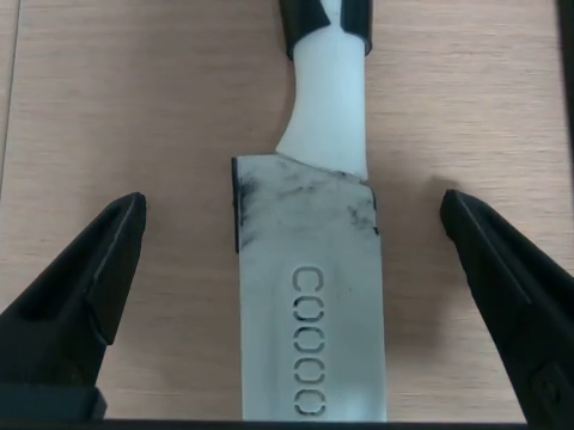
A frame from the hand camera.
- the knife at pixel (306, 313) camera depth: 5 in
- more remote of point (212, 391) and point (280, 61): Point (280, 61)
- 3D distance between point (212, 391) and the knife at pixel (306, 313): 2 in
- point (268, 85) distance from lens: 6 in
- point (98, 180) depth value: 6 in
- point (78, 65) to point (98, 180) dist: 2 in
